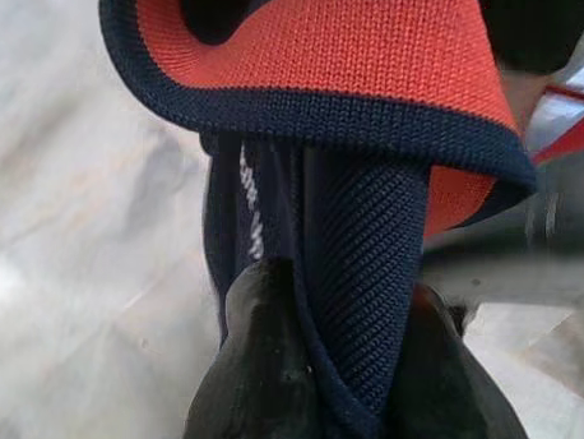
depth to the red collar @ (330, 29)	0.06 meters.
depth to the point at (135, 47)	0.08 meters.
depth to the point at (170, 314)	0.78 meters.
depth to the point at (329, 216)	0.06 meters.
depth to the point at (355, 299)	0.06 meters.
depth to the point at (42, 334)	0.73 meters.
